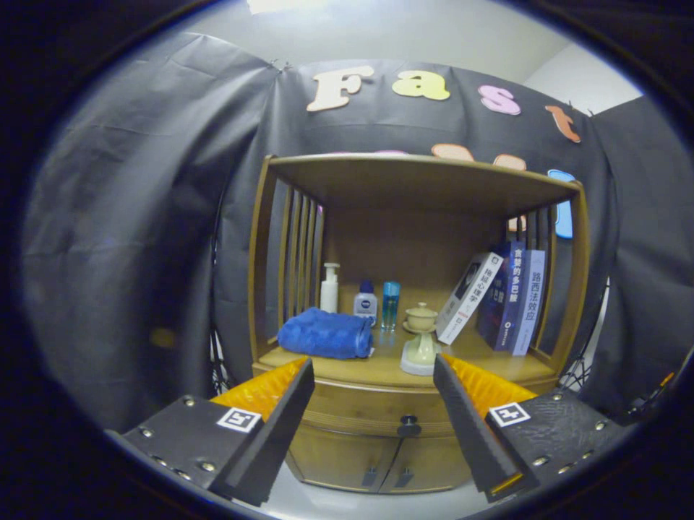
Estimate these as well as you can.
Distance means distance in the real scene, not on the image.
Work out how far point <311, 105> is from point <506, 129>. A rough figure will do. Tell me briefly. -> Estimated: 762 millimeters.
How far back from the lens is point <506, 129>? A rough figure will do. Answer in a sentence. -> It's roughly 595 millimeters from the lens.
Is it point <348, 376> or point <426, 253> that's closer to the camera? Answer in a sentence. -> That would be point <348, 376>.
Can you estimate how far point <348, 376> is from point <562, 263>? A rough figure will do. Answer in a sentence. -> It's about 821 millimeters.
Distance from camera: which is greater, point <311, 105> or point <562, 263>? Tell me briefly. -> point <311, 105>
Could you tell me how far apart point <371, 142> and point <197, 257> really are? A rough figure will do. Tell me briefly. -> Approximately 727 millimeters.
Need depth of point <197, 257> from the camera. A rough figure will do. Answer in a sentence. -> Point <197, 257> sits about 684 millimeters away.
